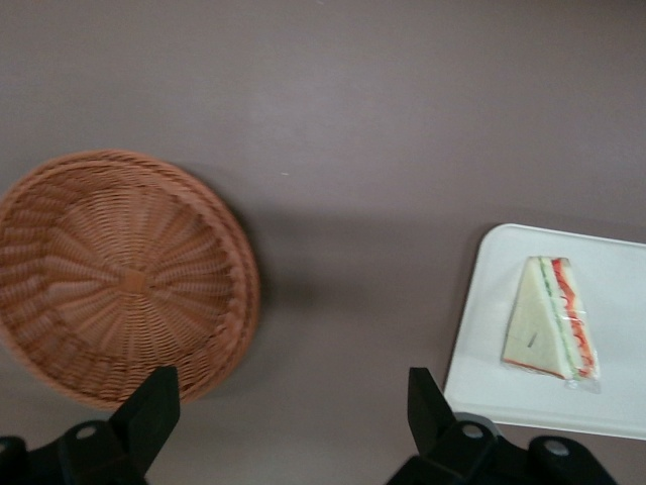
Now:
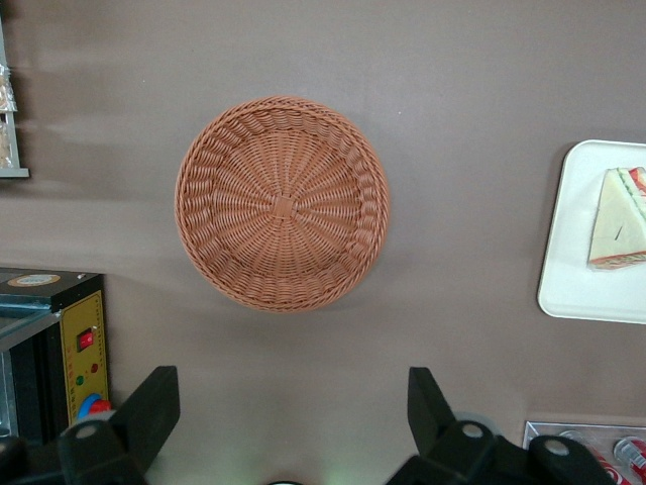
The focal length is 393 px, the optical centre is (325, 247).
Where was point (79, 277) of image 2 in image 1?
out of view
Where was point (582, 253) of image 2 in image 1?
[496, 348]
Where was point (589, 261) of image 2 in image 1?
[503, 359]
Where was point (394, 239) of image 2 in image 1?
[276, 323]
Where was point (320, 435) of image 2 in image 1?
out of view
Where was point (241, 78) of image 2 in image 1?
[82, 115]
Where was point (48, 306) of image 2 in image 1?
out of view
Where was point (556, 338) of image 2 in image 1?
hidden
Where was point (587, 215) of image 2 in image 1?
[504, 307]
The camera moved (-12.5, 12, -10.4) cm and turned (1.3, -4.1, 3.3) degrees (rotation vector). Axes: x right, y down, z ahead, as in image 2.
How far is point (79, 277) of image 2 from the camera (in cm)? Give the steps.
Same point in image 1: out of view, so can't triangulate
Estimated depth ≈ 58.2 cm
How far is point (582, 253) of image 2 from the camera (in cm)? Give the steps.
Same point in image 1: (496, 348)
Lens distortion: small
Without the rotation = (496, 348) rotated by (-1.3, 4.1, -3.3) degrees = (538, 350)
Shift in y = 350 − 253 = 97 px
Pixels from centre = 350 − 247 = 103 px
Depth = (focal length × move down − pixels from centre × move ahead) / shift = (393 × 12 − 103 × (-10.4)) / 97 = (4716 − (-1071.2)) / 97 = 5787.2 / 97 = 59.7 cm
